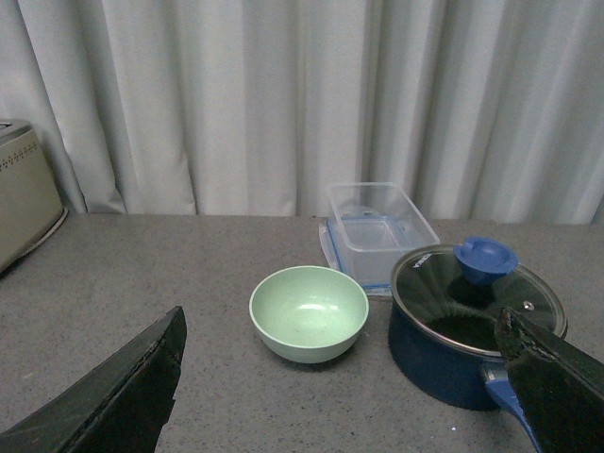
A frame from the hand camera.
<question>Tell me how far into the scene the pale curtain at pixel column 283, row 94 sits, measured from the camera. (in inches)</question>
<answer>about 23.8 inches</answer>
<question>Camera distance of point column 408, row 354 in inches?</question>
<answer>about 15.2 inches</answer>
<question>What depth would a depth sensor at the camera report for point column 38, row 124 in inches?</question>
<answer>about 24.5 inches</answer>
<question>I'm trying to figure out if point column 123, row 165 or point column 269, row 285 is closer to the camera. Which?</question>
<answer>point column 269, row 285</answer>
<question>Looking at this photo, what's the depth of point column 135, row 272 in inches?</question>
<answer>about 22.2 inches</answer>
<question>What's the camera's distance to point column 340, row 407 in inches?</question>
<answer>about 14.7 inches</answer>
<question>How far from the camera would you say point column 448, row 427 is in inches?</question>
<answer>about 14.0 inches</answer>
<question>If I drew a straight line from the pale curtain at pixel column 283, row 94 to point column 340, row 407, how long would it be in inches?</question>
<answer>about 18.3 inches</answer>
